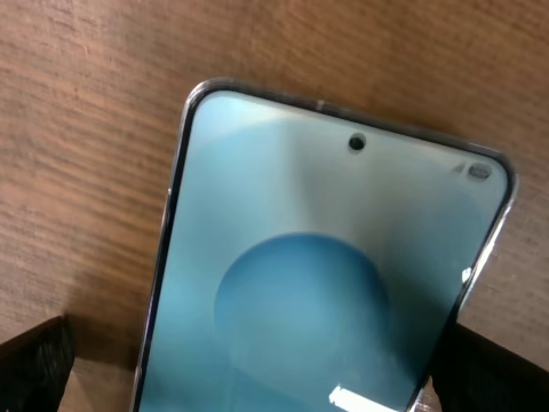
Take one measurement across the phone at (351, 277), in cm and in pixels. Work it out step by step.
Actual size ≈ 7.1 cm
Opposite edges: (161, 240), (464, 300)
Apparent size = √((464 - 161)² + (300 - 240)²) = 309 px
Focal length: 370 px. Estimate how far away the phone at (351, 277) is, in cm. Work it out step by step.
Depth = focal length · actual size / apparent size = 370 · 7.1 / 309 = 8.5 cm
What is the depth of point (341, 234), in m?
0.081
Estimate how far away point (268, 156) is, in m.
0.078
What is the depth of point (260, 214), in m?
0.081
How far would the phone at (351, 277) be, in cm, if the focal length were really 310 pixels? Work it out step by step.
Depth = focal length · actual size / apparent size = 310 · 7.1 / 309 = 7.1 cm
